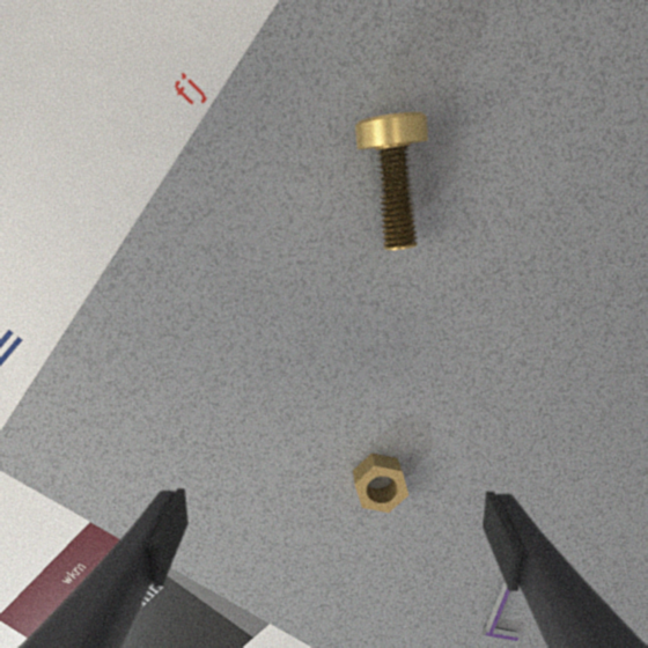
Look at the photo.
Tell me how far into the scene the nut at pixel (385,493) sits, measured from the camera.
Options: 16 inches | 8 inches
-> 8 inches
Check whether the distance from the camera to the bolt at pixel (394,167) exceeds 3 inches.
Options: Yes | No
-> Yes
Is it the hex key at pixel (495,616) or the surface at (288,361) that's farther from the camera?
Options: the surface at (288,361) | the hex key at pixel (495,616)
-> the hex key at pixel (495,616)
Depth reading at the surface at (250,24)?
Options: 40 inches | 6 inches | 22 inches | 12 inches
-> 6 inches
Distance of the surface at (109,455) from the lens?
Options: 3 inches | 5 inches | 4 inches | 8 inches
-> 8 inches
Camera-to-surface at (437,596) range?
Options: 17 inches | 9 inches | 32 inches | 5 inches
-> 9 inches
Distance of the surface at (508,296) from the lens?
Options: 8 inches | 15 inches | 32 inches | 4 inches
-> 8 inches
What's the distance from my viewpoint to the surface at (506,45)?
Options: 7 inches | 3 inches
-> 7 inches
